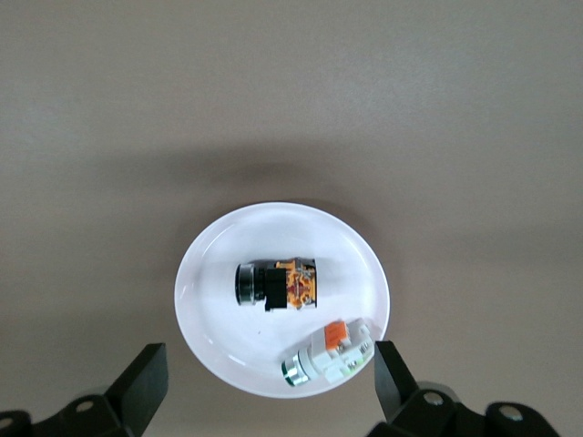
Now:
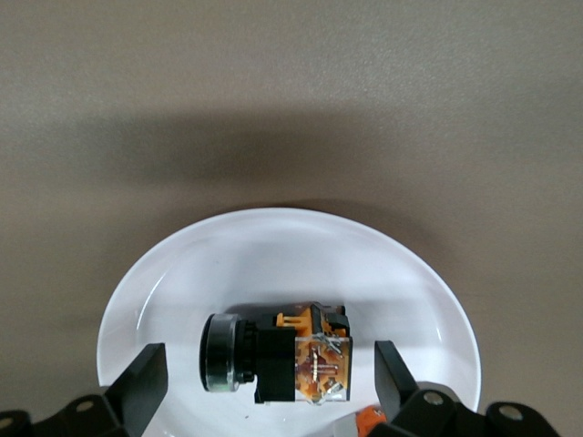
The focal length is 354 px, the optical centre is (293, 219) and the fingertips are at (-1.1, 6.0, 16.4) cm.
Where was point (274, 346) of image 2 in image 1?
[275, 277]
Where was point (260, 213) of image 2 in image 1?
[265, 206]
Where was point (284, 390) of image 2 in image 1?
[281, 302]
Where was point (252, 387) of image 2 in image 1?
[264, 302]
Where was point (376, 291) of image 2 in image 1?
[333, 251]
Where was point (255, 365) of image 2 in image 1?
[265, 288]
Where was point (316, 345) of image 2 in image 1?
[297, 275]
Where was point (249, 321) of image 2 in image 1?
[260, 268]
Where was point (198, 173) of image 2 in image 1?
[229, 184]
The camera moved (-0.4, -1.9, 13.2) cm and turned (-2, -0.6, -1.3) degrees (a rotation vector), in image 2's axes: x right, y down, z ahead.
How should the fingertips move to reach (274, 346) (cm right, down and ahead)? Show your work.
In image 1: (275, 277)
Lens distortion: small
With the camera's turn undone = (275, 277) rotated by (2, 0.6, 1.3) degrees = (278, 264)
Shift in y = 264 - 346 = -82 px
Pixels from centre = 264 - 219 = 45 px
Depth = (focal length * move down - pixels from centre * move ahead) / shift = (354 * (-1.9) - 45 * 13.2) / (-82) = (-672.6 - 594) / (-82) = -1266.6 / (-82) = 15.4 cm
Right of the camera = (x - centre x) * depth / focal length = (274 - 293) * 15.4 / 354 = -0.8 cm
Down from the camera = (y - centre y) * depth / focal length = (346 - 219) * 15.4 / 354 = 5.5 cm
From the fingertips = (right, down, depth) - fingertips = (-0.8, 5.5, 15.4) - (-1.1, 6.0, 16.4) = (0.3, -0.5, -1.0) cm
Between the fingers? yes
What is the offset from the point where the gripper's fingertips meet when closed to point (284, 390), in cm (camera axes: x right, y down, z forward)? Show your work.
In image 1: (281, 302)
Lens distortion: small
With the camera's turn undone = (281, 302) rotated by (2, 0.6, 1.3) degrees = (283, 289)
Shift in y = 289 - 390 = -101 px
Pixels from centre = 289 - 219 = 70 px
Depth = (focal length * move down - pixels from centre * move ahead) / shift = (354 * (-1.9) - 70 * 13.2) / (-101) = (-672.6 - 924) / (-101) = -1596.6 / (-101) = 15.8 cm
Right of the camera = (x - centre x) * depth / focal length = (284 - 293) * 15.8 / 354 = -0.4 cm
Down from the camera = (y - centre y) * depth / focal length = (390 - 219) * 15.8 / 354 = 7.6 cm
From the fingertips = (right, down, depth) - fingertips = (-0.4, 7.6, 15.8) - (-1.1, 6.0, 16.4) = (0.7, 1.6, -0.6) cm
Between the fingers? maybe
